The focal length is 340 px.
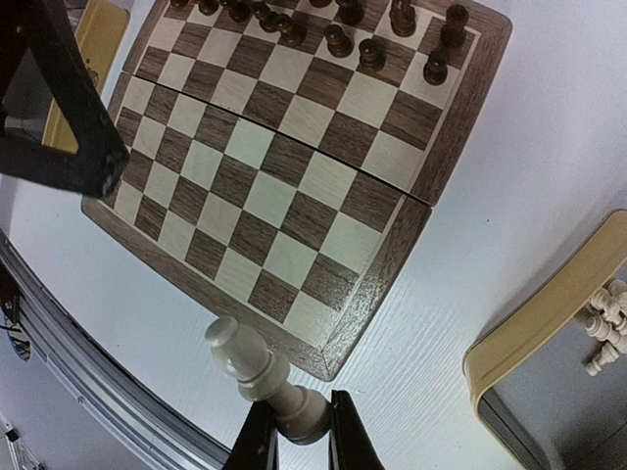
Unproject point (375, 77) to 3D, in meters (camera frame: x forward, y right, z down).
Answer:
(0.195, 0.044, -0.100)

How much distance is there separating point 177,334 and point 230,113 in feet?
0.673

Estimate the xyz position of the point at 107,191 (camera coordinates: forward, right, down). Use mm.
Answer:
(81, -55, -12)

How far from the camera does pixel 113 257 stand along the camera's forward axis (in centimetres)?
30.9

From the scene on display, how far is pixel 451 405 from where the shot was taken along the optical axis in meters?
0.228

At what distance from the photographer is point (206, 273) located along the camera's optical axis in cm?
24.8

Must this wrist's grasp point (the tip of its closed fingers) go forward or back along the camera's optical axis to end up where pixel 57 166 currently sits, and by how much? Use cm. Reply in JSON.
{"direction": "back", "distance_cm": 1.8}

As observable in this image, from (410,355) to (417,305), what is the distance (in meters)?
0.041

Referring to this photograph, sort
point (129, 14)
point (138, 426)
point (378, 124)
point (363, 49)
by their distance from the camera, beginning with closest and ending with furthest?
point (363, 49), point (378, 124), point (129, 14), point (138, 426)

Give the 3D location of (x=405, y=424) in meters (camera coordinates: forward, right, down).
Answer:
(0.240, 0.081, 0.156)

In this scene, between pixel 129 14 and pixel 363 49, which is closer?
pixel 363 49

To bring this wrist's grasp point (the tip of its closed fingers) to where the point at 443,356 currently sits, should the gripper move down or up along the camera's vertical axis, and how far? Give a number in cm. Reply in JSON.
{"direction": "down", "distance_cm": 3.9}

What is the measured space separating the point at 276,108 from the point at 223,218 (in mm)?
86

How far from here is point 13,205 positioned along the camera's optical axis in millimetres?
378

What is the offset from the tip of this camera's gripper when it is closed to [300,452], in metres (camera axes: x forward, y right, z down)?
(0.179, -0.005, 0.153)

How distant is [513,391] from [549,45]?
265mm

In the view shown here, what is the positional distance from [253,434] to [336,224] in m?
0.157

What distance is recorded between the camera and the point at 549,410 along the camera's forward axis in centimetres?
20.1

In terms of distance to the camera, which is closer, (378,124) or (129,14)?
(378,124)

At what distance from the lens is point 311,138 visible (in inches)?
8.34

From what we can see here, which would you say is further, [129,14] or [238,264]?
[129,14]

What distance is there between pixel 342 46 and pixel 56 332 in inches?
18.46

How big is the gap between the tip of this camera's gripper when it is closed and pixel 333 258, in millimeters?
130

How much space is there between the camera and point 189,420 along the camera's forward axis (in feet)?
1.012

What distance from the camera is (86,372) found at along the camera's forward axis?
340 millimetres

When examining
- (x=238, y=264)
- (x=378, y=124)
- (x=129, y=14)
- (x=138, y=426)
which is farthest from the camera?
(x=138, y=426)

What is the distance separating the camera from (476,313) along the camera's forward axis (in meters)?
0.216
